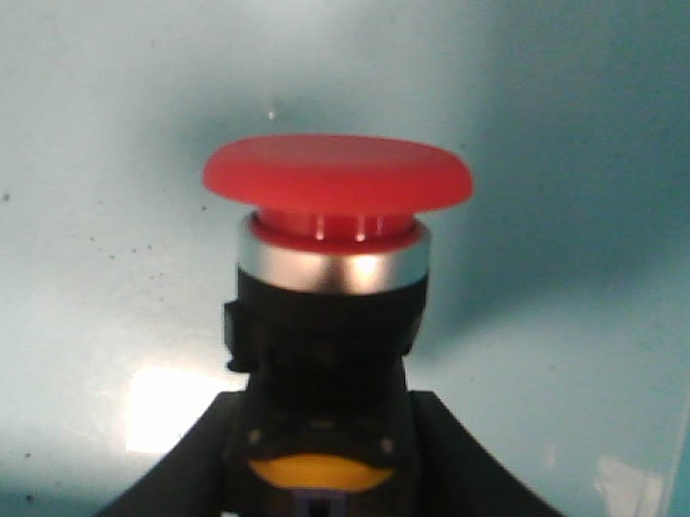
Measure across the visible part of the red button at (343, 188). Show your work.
Real span ≈ 3.9 cm
Edge pixels: (210, 188), (471, 188)
Span in the image = 471 − 210 = 261 px
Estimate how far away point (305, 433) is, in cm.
8.7
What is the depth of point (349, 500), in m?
0.088
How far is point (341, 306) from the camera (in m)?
0.083
